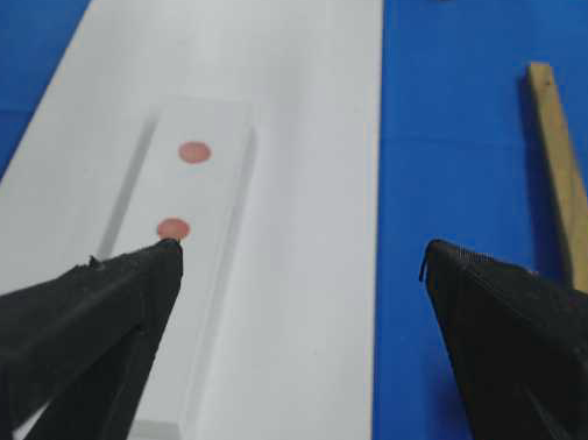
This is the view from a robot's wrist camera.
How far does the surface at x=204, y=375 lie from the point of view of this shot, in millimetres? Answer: About 351 millimetres
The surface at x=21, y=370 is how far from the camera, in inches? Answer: About 3.7 inches
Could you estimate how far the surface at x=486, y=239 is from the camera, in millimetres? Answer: About 425 millimetres
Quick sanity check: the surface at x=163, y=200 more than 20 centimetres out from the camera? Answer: Yes
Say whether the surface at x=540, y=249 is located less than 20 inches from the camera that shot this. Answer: Yes
